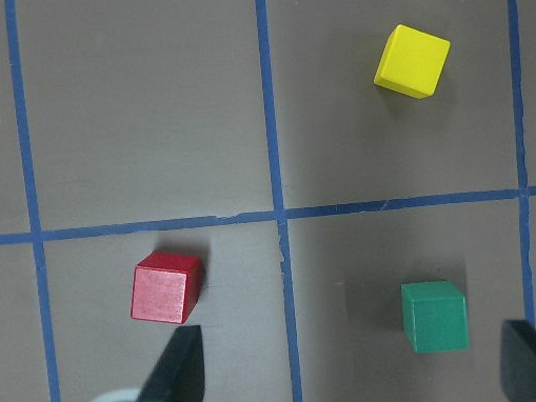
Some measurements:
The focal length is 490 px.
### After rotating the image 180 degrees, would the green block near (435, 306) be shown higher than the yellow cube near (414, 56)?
yes

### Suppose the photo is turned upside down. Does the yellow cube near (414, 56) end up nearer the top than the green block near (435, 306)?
no

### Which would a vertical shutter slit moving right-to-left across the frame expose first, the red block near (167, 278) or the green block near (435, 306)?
the green block

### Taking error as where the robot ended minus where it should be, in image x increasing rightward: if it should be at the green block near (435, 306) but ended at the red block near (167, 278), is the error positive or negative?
negative

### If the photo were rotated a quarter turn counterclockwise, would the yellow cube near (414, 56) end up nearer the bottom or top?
top

